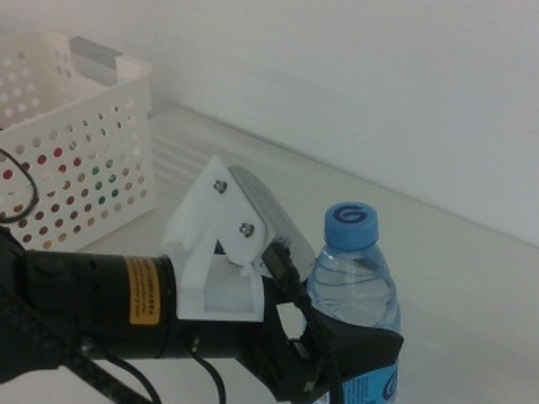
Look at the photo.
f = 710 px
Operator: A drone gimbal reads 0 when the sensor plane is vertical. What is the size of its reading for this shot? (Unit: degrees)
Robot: 33
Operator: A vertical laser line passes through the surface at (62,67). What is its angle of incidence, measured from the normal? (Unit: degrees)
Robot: 85
